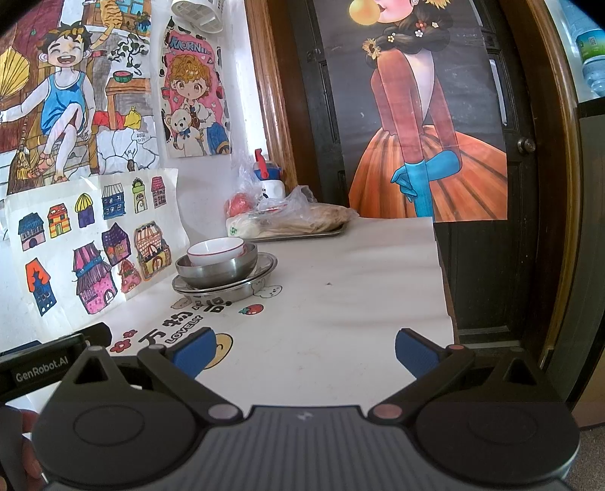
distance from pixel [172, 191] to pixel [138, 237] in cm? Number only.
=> 13.8
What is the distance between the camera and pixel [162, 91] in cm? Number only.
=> 49.0
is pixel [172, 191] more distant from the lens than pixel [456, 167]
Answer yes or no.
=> no
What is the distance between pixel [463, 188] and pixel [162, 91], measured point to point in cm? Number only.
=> 97.6
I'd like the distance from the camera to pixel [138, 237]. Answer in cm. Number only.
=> 47.2
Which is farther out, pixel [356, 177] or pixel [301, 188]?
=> pixel [356, 177]
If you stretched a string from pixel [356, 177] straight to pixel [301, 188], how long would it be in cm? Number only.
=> 35.2
